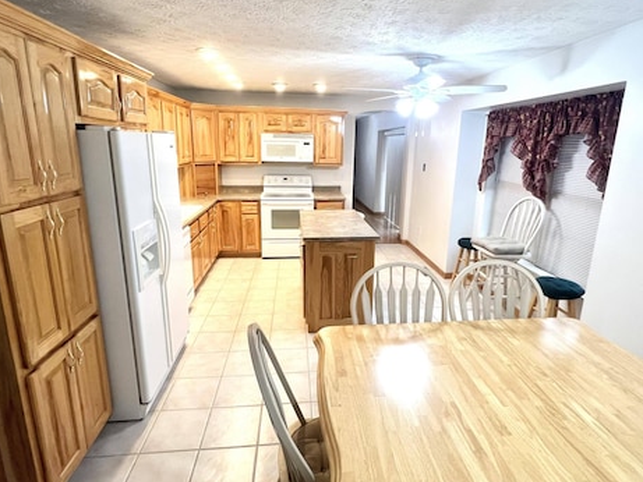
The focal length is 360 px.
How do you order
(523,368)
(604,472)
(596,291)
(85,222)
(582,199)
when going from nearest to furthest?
(604,472), (523,368), (85,222), (596,291), (582,199)

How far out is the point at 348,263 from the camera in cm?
288

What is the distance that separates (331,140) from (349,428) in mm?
4267

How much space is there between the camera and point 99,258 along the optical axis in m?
1.84

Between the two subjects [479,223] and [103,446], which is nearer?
[103,446]

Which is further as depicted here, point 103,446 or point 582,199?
point 582,199

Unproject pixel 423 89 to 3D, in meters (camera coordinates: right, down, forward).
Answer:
(0.74, -1.10, 2.50)

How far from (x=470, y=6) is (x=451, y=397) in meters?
1.75

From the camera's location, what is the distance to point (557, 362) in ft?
4.64

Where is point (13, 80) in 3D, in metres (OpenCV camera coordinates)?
(-1.09, -0.58, 1.27)

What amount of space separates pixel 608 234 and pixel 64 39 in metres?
3.03

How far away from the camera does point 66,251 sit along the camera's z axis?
160 centimetres

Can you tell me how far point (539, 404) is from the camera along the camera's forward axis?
3.93 ft

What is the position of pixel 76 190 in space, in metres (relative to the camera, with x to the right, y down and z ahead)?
(-1.14, -0.24, 1.68)

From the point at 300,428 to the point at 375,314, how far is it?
0.66 metres

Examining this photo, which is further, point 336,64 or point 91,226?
point 336,64

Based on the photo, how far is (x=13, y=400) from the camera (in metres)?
1.36

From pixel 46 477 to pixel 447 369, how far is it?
166 centimetres

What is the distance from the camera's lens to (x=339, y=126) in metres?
4.84

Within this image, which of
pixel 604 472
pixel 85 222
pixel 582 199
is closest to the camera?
pixel 604 472

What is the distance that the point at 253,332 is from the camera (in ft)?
4.09

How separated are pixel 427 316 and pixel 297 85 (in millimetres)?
3428

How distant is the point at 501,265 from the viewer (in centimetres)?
192
